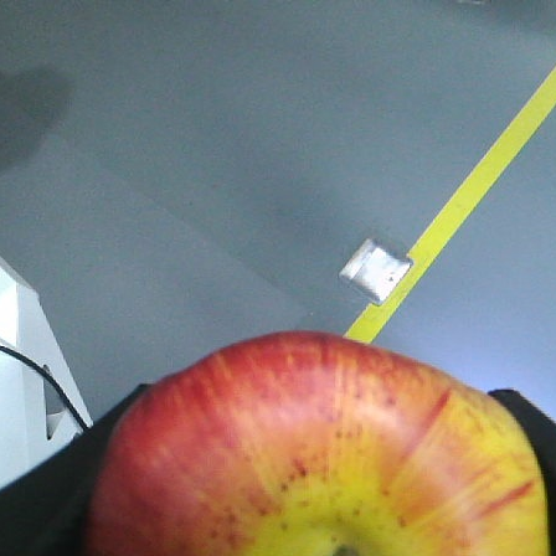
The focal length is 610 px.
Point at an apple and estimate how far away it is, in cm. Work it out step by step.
Location: (303, 464)
Edges: (103, 463), (536, 463)
Size in the image = 536 - 103 = 433 px
Real size ~ 6.3 cm
Depth = focal length * real size / size in the image = 610 * 6.3 / 433 = 8.9 cm
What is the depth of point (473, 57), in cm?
139.8
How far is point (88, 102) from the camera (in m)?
1.796
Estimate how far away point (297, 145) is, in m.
1.452
